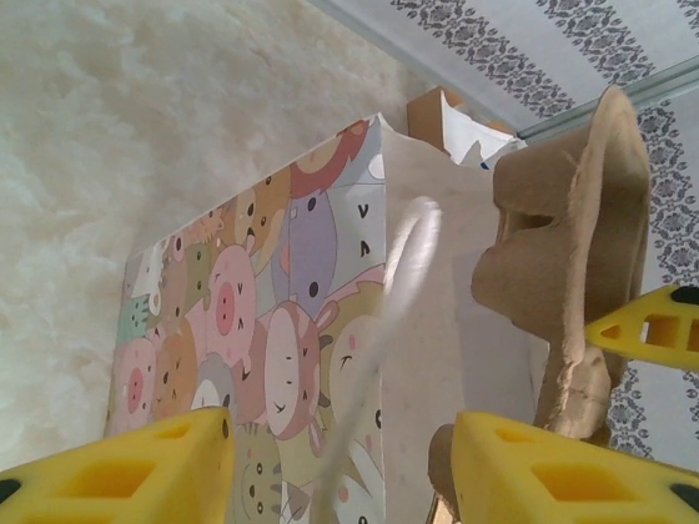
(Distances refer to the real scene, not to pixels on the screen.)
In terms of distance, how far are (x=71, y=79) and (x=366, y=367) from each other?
1.165ft

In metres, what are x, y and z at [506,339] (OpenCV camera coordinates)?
(0.081, 0.040, 0.256)

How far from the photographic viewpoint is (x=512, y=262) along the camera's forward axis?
0.17 meters

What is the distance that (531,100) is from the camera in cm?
89.6

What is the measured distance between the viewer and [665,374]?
77.2cm

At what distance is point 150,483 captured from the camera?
6.4cm

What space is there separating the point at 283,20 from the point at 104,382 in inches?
17.04

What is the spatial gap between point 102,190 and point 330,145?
0.25 metres

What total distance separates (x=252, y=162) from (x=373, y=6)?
33.8 cm

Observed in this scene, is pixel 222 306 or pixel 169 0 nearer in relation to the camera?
pixel 222 306

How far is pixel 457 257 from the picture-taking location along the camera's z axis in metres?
0.27

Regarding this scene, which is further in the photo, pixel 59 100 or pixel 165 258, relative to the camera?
pixel 59 100

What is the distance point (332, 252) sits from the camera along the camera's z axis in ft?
0.61

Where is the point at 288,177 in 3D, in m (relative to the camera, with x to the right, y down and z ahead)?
(-0.027, -0.038, 0.222)

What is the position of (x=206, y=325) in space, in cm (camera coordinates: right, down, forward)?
(-7.7, 3.4, 26.2)

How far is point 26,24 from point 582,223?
41.4 cm

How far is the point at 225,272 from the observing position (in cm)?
25.3

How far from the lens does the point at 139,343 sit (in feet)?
1.08

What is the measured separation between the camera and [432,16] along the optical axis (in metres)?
0.69

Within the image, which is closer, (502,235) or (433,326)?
(502,235)

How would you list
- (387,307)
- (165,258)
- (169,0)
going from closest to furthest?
(387,307), (165,258), (169,0)

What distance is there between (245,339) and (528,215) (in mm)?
134

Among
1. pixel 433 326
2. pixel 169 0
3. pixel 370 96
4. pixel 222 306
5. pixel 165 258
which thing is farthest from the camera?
pixel 370 96
